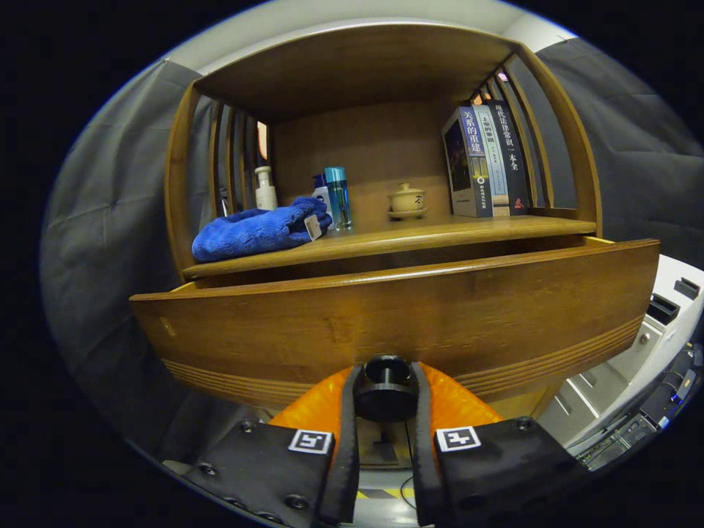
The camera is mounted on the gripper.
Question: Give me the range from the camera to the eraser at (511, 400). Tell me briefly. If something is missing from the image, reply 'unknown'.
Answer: unknown

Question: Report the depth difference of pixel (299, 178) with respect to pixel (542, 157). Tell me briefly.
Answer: How much farther pixel (299, 178) is than pixel (542, 157) from the camera: 14 inches.

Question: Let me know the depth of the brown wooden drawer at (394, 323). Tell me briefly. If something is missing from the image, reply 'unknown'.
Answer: The distance from the camera to the brown wooden drawer at (394, 323) is 5 inches.

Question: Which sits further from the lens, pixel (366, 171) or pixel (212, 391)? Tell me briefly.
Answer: Comparing pixel (366, 171) and pixel (212, 391), the more distant object is pixel (366, 171).

